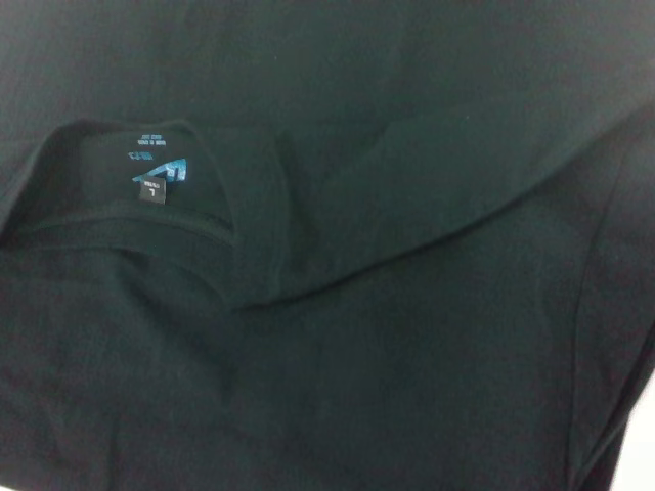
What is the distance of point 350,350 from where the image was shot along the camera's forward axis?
9.91 inches

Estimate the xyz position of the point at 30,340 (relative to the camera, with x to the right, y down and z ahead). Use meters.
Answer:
(-0.165, 0.051, 0.340)

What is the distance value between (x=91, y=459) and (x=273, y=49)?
0.746ft

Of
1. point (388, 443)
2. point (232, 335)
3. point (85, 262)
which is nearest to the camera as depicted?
point (388, 443)

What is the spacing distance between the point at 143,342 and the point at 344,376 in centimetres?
10.8

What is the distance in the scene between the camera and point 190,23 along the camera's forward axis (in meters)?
0.382

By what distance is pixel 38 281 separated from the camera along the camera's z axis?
35.7 centimetres

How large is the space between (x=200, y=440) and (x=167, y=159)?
0.159 m

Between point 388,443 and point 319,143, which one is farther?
point 319,143

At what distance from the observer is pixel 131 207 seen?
1.131 ft

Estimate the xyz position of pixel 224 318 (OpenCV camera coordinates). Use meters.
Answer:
(-0.051, 0.034, 0.289)

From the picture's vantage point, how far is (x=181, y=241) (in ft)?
1.043

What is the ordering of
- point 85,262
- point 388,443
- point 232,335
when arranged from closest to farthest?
1. point 388,443
2. point 232,335
3. point 85,262

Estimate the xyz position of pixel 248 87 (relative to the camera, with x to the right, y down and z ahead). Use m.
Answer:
(-0.047, -0.088, 0.342)

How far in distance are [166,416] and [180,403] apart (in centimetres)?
1.0

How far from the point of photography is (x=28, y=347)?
0.338m

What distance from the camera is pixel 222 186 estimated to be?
1.050ft

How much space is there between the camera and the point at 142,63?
0.391 m

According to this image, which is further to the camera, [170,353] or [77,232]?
[77,232]

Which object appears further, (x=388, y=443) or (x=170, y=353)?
(x=170, y=353)

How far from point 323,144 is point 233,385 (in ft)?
0.398

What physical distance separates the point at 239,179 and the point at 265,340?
3.49 inches

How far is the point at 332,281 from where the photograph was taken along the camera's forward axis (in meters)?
0.270
